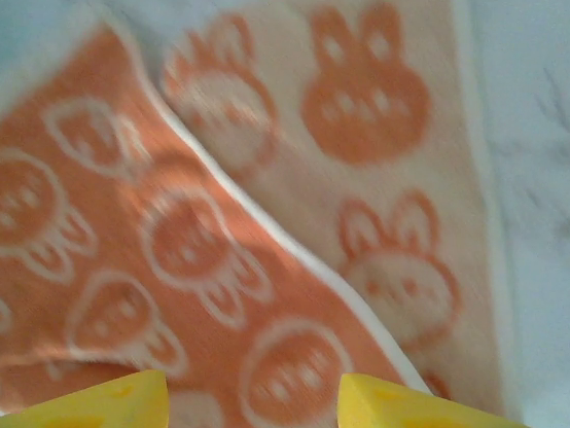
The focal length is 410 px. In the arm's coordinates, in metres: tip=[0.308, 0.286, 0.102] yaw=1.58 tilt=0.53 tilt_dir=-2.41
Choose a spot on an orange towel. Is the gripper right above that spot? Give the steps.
Orange towel: at (94, 252)
Spot straight below the gripper: (323, 315)
Gap right in the picture ≈ -0.120 m
Gap up in the picture ≈ 0.022 m
Picture right, in the arm's axes = (cos(yaw), sin(yaw)) = (cos(1.58), sin(1.58)) = (-0.009, 1.000)
Picture up, in the arm's axes = (-sin(yaw), cos(yaw)) = (-1.000, -0.009)
Move = gap right × picture right + gap up × picture up = -0.120 × (-0.009, 1.000) + 0.022 × (-1.000, -0.009) = (-0.021, -0.120) m
New position = tip + move = (0.308, 0.286) + (-0.021, -0.120) = (0.287, 0.166) m
Length of the move = √((-0.021)² + (-0.120)²) = 0.122 m
Lined up (within 0.02 m)? 0.122 ≥ 0.02, so no
